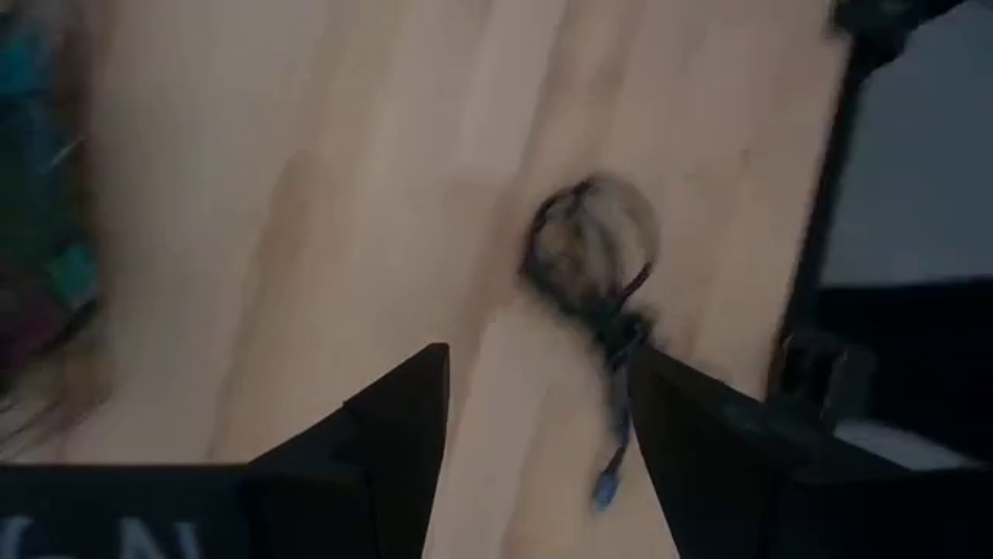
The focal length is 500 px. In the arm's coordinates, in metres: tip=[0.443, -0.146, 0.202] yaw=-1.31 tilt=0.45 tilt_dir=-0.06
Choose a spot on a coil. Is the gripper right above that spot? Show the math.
Coil: at (590, 247)
Going straight down, the gripper lands at: (467, 341)
Error right in the image ≈ 0.077 m
Error up in the image ≈ 0.059 m
Image right, in the arm's axes = (cos(yaw), sin(yaw)) = (cos(-1.31), sin(-1.31)) = (0.258, -0.966)
Image up, in the arm's axes = (-sin(yaw), cos(yaw)) = (0.966, 0.258)
Move = error right × image right + error up × image up = 0.077 × (0.258, -0.966) + 0.059 × (0.966, 0.258) = (0.077, -0.059) m
Target = tip + move = (0.443, -0.146) + (0.077, -0.059) = (0.520, -0.205) m
Length of the move = √(0.077² + (-0.059)²) = 0.097 m
Lined up (within 0.02 m)? 0.097 ≥ 0.02, so no
